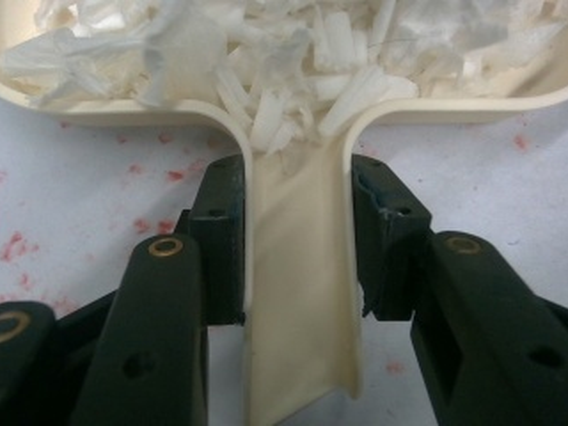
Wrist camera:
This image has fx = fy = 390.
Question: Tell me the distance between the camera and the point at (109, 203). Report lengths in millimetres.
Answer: Roughly 108 millimeters from the viewpoint.

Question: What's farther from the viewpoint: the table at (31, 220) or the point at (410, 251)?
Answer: The table at (31, 220) is more distant.

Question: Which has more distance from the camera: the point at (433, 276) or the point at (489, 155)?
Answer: The more distant is the point at (489, 155).

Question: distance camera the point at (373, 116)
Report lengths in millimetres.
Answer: It's 95 millimeters away.

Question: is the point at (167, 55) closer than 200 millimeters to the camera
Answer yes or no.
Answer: Yes

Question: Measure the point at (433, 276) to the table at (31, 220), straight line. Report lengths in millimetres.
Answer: approx 105 millimeters

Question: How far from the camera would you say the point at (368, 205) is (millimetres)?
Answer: The point at (368, 205) sits about 80 millimeters away.

